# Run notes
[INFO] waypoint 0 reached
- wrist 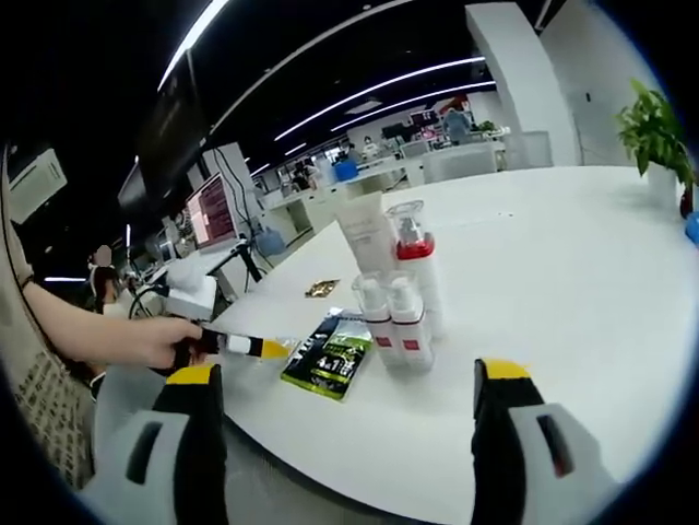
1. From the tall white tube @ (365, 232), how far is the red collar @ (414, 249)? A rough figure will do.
2 inches
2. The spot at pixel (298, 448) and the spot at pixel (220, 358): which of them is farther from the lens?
the spot at pixel (220, 358)
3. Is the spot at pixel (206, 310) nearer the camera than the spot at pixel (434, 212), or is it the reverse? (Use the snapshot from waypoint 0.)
the spot at pixel (206, 310)
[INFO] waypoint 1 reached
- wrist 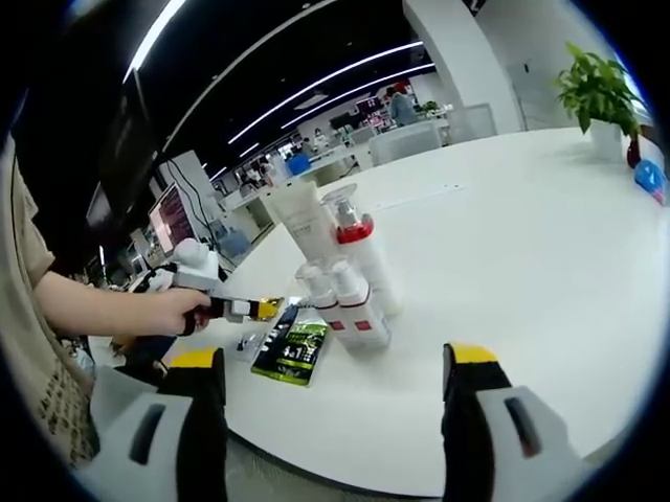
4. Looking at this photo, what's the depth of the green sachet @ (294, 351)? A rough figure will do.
11 inches
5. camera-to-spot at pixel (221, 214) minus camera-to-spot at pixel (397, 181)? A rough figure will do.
105 inches
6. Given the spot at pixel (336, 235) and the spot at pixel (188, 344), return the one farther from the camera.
the spot at pixel (188, 344)
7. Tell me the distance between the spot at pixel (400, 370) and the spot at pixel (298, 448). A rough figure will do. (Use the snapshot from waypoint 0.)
6 inches
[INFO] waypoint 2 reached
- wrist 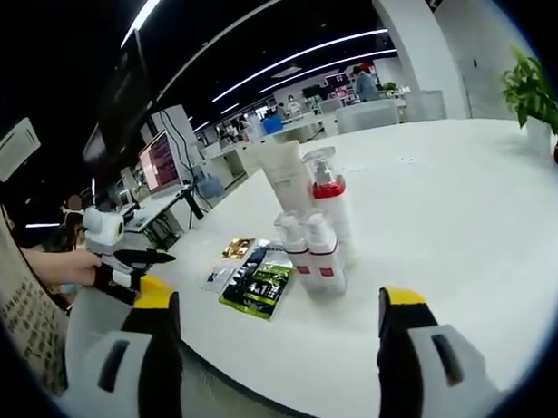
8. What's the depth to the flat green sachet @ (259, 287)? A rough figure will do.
11 inches
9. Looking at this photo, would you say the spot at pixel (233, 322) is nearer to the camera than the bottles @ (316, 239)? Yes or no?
no
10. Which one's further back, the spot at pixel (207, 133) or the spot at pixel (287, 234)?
the spot at pixel (207, 133)
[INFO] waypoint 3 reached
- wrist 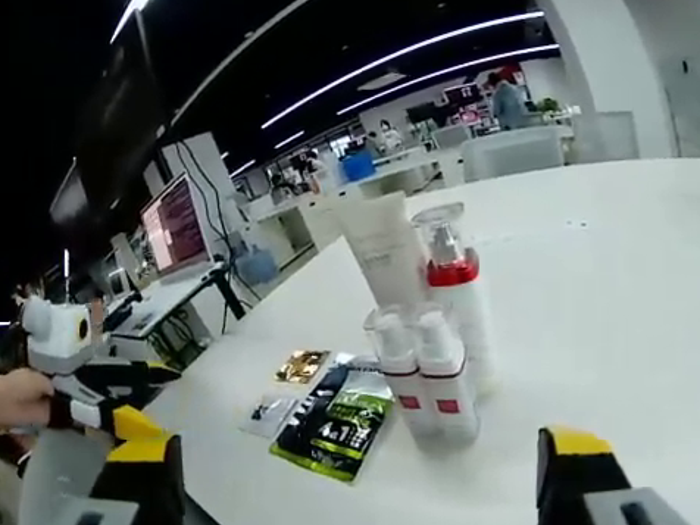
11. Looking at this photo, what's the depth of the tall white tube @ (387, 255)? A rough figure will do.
9 inches
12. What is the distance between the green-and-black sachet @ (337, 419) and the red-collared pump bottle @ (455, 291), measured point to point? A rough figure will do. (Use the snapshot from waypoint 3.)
7 inches
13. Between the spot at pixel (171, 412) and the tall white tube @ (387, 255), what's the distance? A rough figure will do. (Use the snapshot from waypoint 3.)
18 inches
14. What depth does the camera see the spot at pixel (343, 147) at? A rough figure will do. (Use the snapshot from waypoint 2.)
31 inches
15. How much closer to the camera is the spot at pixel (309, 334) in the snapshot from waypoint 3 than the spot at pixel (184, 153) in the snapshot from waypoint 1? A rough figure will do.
117 inches
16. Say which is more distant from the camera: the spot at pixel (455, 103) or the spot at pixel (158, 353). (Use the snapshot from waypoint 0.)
the spot at pixel (455, 103)
